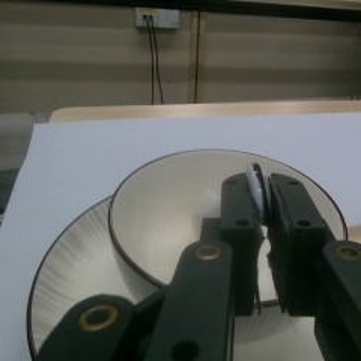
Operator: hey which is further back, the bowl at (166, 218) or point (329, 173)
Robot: point (329, 173)
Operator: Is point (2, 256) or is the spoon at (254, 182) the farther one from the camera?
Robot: point (2, 256)
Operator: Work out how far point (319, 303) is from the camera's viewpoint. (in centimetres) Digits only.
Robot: 7.3
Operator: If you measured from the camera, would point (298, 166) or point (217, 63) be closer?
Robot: point (298, 166)
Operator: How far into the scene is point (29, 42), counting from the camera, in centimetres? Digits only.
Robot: 125.0
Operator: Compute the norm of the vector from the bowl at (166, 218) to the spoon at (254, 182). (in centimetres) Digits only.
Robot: 10.5
